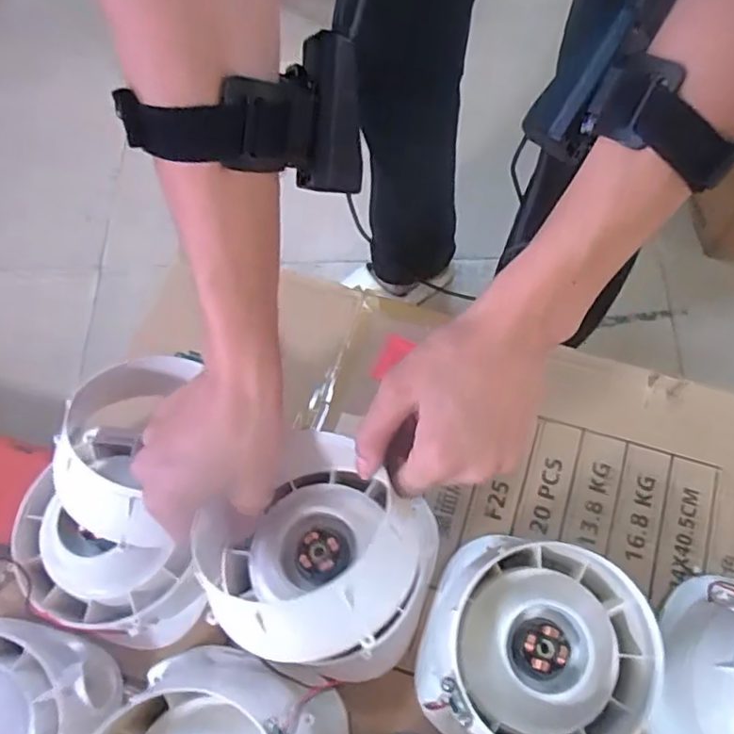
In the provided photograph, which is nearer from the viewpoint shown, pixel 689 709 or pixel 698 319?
pixel 689 709

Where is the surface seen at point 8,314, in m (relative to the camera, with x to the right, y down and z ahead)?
(-0.657, -0.094, 1.206)

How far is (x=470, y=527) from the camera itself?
1.450 ft

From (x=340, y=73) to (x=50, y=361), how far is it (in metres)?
0.93

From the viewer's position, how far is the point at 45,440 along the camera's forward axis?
3.055 ft

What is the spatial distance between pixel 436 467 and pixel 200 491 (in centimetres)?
13.4

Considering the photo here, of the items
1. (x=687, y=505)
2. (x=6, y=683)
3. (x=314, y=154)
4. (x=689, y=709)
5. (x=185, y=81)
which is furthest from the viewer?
(x=687, y=505)

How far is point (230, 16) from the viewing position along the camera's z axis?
0.796 feet

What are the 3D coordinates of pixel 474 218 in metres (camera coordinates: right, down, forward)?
(0.198, -0.264, 1.104)

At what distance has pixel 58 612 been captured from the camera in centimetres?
40.0

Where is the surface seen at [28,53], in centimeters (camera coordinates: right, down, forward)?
(-74.8, -69.9, 148.0)

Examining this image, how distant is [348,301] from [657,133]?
30.3 centimetres

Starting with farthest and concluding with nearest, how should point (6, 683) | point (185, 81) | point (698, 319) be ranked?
point (698, 319), point (6, 683), point (185, 81)

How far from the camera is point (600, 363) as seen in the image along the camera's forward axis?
511mm

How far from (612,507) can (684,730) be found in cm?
14.7

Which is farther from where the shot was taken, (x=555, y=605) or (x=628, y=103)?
(x=555, y=605)

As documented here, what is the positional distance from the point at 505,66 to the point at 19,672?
1079 millimetres

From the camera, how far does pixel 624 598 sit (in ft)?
1.21

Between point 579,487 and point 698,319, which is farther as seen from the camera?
point 698,319

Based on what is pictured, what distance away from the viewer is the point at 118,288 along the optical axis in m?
1.12

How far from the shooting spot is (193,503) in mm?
351

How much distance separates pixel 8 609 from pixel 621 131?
490 millimetres

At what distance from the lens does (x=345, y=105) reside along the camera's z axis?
0.976 ft
